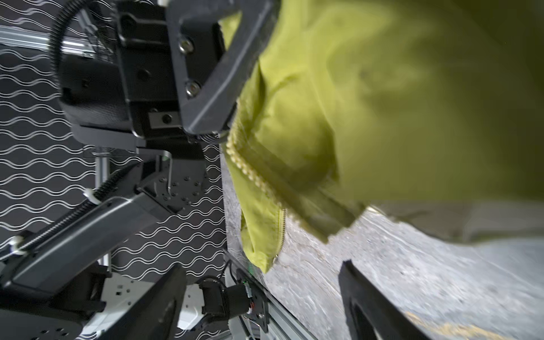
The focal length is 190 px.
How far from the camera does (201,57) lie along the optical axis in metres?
0.100

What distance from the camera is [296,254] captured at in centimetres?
30.7

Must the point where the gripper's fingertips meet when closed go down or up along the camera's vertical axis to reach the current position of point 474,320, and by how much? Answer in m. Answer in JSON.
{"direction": "down", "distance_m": 0.044}

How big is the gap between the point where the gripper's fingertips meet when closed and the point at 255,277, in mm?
436

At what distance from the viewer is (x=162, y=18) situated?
105 millimetres

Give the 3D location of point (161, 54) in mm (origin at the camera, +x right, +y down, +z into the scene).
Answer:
(-58, -60, 109)

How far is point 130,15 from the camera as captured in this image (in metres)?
0.100

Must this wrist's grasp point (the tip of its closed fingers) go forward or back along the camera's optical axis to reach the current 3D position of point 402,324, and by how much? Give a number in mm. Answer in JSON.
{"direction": "back", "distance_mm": 35}

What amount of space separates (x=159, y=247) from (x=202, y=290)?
1.151ft

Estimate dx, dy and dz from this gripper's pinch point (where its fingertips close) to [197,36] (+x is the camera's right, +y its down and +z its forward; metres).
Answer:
(-0.033, -0.113, 0.004)

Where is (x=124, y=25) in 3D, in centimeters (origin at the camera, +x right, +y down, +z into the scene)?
(-7.3, -7.0, 10.1)

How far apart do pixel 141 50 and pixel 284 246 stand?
32.4 cm

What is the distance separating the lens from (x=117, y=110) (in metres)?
0.117

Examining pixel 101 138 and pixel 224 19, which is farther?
pixel 101 138

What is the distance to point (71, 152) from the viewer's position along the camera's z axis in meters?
0.618

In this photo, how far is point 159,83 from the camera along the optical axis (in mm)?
111

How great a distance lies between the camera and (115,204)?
0.214m

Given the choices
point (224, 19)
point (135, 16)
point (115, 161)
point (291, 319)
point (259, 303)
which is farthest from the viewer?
point (115, 161)

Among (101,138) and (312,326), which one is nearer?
(101,138)

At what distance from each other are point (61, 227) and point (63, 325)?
0.133 m

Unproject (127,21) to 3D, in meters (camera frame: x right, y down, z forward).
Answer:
(-0.072, -0.072, 0.102)

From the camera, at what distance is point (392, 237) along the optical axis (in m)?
0.169

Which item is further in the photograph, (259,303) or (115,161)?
(115,161)

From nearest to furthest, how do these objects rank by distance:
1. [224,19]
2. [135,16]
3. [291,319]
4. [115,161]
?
1. [224,19]
2. [135,16]
3. [291,319]
4. [115,161]

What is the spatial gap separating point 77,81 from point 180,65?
0.070m

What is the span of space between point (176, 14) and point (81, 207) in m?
0.240

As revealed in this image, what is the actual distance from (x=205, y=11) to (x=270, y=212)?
30.3 centimetres
